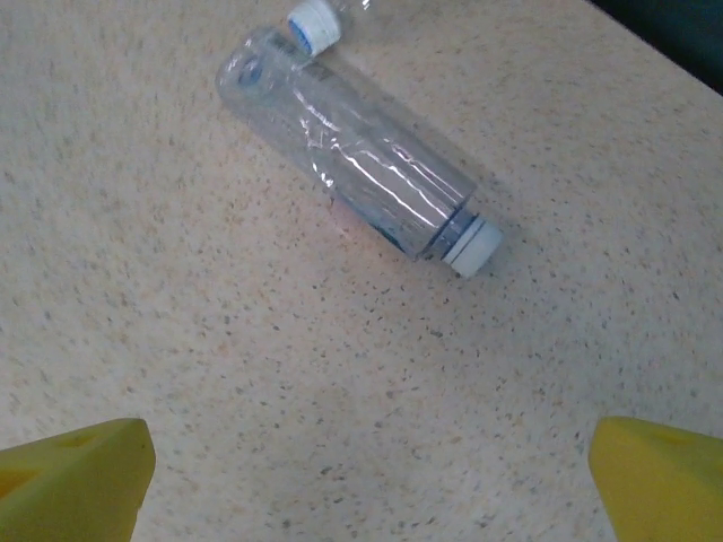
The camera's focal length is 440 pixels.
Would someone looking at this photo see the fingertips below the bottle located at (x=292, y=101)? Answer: Yes.
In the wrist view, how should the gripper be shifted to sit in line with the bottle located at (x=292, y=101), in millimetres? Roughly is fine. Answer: 42 millimetres to the left; 51 millimetres up.
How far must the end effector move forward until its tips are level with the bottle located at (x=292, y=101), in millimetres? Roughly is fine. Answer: 197 millimetres.
